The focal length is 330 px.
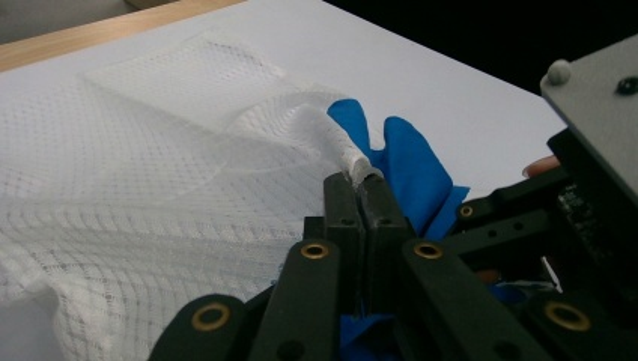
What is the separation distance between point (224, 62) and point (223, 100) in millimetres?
62

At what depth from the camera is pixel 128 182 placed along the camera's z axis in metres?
0.223

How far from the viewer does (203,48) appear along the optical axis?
0.343 m

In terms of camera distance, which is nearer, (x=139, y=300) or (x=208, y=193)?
(x=139, y=300)

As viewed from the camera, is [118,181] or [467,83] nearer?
[118,181]

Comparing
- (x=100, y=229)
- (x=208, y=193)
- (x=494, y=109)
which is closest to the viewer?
(x=100, y=229)

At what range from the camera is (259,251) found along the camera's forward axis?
0.599 feet

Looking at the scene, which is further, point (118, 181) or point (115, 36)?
point (115, 36)

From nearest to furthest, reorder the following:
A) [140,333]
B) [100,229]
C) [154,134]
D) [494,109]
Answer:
[140,333] → [100,229] → [154,134] → [494,109]

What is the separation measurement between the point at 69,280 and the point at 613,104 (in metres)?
0.230

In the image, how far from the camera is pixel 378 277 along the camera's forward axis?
0.079 metres

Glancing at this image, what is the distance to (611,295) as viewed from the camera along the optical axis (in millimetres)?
85

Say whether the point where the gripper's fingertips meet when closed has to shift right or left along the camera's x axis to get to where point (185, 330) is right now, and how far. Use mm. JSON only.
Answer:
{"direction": "left", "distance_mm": 32}

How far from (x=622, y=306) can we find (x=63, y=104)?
0.359 metres

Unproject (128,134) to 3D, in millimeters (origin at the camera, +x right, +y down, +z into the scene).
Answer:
(-149, -36, 254)

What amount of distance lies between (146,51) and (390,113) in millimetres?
254

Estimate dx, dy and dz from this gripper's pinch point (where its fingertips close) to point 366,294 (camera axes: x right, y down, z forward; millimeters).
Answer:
(2, 21, -32)

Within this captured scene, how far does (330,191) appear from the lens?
0.098m

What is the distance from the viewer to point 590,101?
0.316ft

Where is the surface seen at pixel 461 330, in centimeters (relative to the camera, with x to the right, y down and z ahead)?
(2.2, 2.3, 5.0)

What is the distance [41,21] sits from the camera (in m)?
1.378

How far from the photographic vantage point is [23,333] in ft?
0.500

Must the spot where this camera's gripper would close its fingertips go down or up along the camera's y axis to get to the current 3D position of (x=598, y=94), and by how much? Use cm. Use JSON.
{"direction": "up", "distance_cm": 3.3}

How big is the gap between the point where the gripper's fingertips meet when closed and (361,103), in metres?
0.219

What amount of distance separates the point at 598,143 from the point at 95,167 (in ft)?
0.902

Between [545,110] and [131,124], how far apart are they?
15.46 inches

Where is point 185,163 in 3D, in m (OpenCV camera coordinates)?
(-0.098, -0.013, 0.239)
